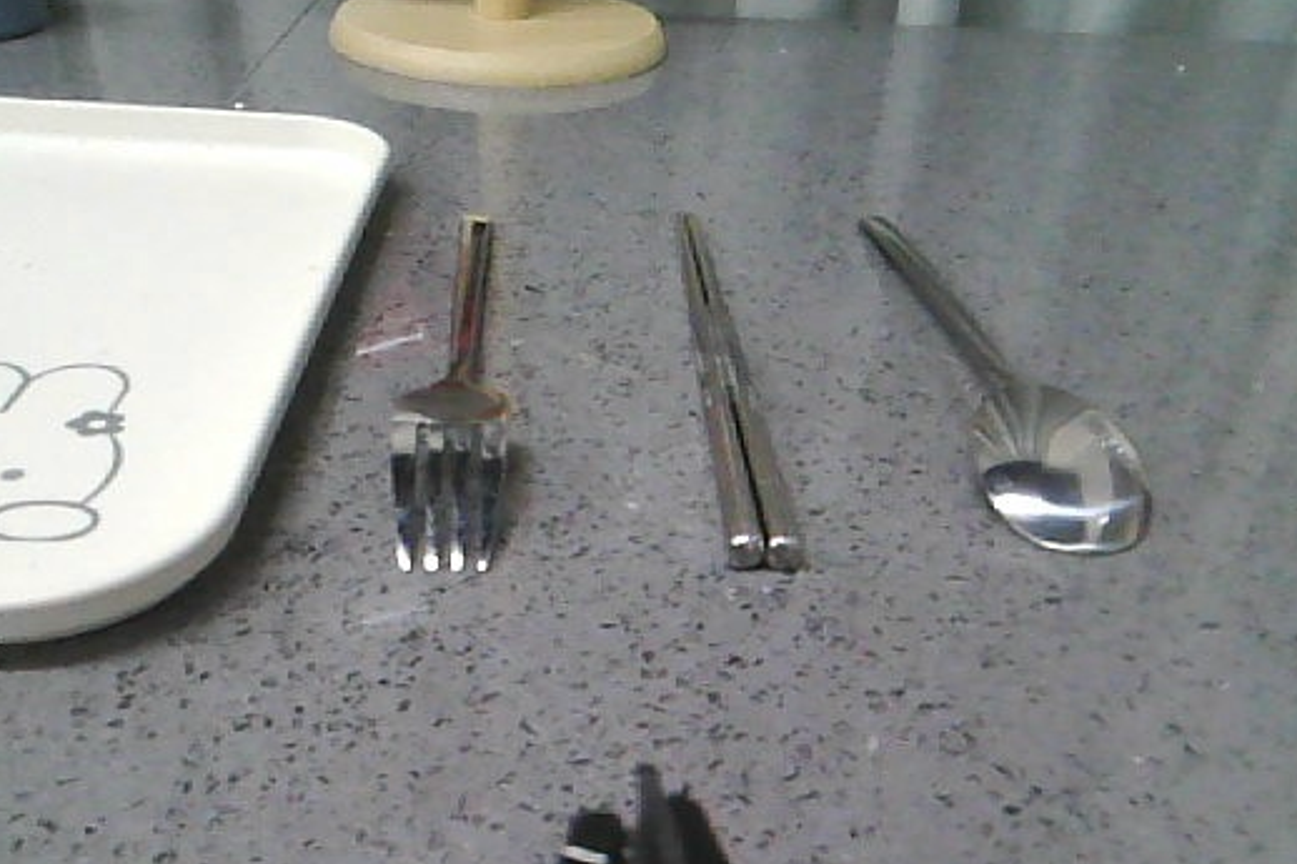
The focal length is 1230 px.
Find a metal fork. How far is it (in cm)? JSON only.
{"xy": [454, 421], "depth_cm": 24.3}
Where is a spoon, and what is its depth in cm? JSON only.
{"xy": [1015, 406], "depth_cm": 29.4}
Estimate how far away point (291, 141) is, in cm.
40.7
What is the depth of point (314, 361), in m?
0.30
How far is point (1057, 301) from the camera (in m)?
0.35
